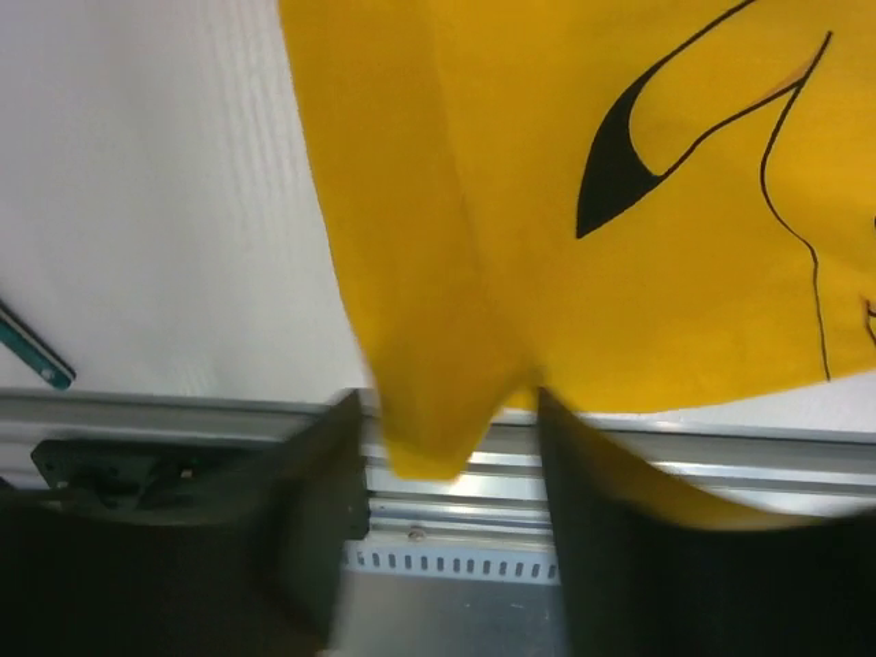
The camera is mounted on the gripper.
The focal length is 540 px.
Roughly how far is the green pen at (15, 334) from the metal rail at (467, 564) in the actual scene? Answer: approx. 297mm
